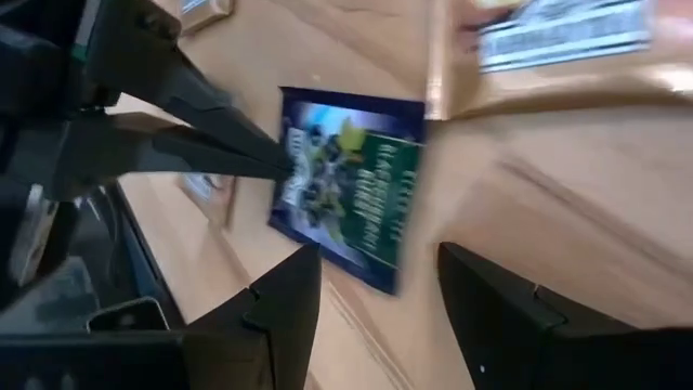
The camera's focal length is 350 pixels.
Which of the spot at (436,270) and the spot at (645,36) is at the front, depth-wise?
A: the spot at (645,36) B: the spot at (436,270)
A: the spot at (645,36)
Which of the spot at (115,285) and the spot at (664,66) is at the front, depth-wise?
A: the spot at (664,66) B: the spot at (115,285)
A: the spot at (664,66)
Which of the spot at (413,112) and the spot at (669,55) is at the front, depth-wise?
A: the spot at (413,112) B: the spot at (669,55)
B: the spot at (669,55)
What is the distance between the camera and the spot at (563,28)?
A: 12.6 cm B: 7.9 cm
B: 7.9 cm
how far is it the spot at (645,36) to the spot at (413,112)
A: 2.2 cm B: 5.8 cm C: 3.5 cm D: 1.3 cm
B: 5.8 cm
